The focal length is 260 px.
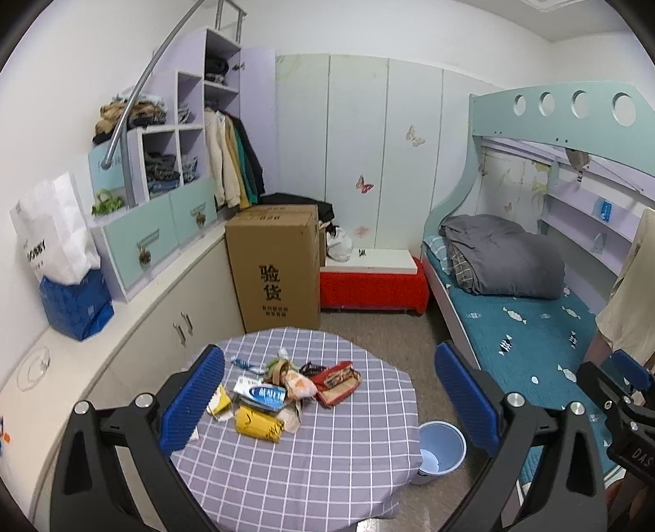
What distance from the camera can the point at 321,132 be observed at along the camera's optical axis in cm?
160.7

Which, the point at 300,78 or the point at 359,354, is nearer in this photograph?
the point at 359,354

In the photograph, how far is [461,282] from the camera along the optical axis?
4.421ft

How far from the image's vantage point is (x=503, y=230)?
5.047 feet

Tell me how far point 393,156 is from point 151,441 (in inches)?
73.78

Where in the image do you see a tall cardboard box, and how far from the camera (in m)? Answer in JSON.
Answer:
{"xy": [276, 265], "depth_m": 1.296}

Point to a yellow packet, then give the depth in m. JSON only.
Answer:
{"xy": [259, 424], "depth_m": 0.413}

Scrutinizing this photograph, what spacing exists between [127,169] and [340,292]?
1.464 m

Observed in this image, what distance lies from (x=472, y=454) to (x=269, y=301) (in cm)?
137.8

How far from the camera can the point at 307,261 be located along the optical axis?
1.282 meters

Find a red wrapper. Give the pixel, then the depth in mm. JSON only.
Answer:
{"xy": [337, 380], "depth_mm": 514}

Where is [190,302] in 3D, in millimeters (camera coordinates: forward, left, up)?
(961, 575, -151)

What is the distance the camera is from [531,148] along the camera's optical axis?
55.49 inches

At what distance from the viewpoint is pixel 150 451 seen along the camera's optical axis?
4.3cm

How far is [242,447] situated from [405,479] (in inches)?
12.95

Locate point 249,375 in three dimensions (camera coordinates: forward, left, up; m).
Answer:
(0.581, 0.196, -0.271)

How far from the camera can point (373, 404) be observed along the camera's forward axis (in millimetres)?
506

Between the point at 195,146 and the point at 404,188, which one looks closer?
the point at 195,146

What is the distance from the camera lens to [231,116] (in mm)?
1385

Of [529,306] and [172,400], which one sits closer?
[172,400]
